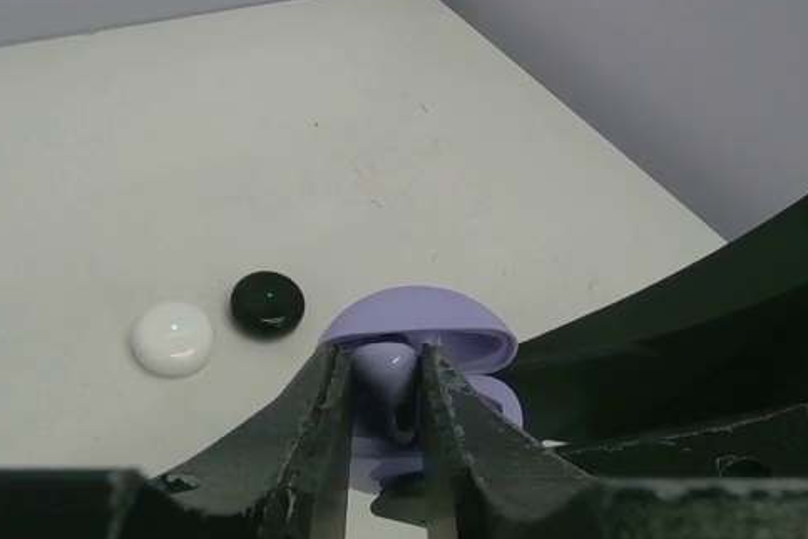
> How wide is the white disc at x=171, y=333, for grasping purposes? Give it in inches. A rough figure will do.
Looks like 2 in.
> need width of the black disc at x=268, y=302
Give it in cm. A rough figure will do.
Looks like 5 cm.
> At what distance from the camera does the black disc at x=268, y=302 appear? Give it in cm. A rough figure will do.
The camera is 43 cm from the black disc at x=268, y=302.
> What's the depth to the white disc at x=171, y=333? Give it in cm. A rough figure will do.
Somewhere near 39 cm.
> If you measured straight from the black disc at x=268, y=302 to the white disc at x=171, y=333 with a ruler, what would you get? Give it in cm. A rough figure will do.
approx 6 cm
